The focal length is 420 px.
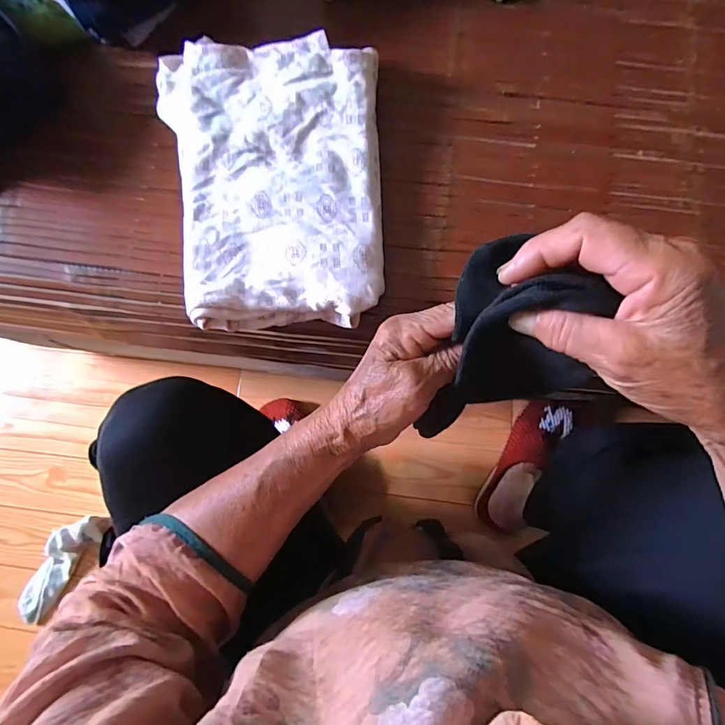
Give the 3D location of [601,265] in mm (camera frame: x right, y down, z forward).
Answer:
(104, -43, 184)

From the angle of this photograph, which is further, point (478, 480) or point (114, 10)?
point (478, 480)

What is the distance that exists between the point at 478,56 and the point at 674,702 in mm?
504

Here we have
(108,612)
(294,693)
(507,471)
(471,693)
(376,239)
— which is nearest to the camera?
(471,693)

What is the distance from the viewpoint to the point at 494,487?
69.1 centimetres

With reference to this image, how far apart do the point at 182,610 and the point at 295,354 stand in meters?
0.245

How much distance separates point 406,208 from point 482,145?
0.098 meters

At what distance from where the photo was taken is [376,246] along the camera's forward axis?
35.1cm

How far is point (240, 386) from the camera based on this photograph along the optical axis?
805 millimetres

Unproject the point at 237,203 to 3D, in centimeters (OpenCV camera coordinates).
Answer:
(-10.7, -13.5, 35.9)

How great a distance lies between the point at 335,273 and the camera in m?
0.340

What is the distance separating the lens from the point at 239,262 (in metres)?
0.354

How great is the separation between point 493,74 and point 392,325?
1.013 ft

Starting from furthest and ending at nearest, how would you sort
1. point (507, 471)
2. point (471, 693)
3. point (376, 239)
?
point (507, 471) > point (376, 239) > point (471, 693)

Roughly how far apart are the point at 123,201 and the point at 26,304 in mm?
140

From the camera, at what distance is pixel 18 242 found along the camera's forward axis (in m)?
0.401

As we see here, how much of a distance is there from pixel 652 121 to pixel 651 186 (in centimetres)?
6.7

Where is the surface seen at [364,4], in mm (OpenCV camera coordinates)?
(2, -356, 419)

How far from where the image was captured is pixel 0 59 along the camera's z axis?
1.211ft

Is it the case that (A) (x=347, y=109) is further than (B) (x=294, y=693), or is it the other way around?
(A) (x=347, y=109)

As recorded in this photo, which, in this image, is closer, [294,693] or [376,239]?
[294,693]

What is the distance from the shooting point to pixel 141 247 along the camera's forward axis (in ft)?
1.294

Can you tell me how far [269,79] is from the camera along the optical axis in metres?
0.368
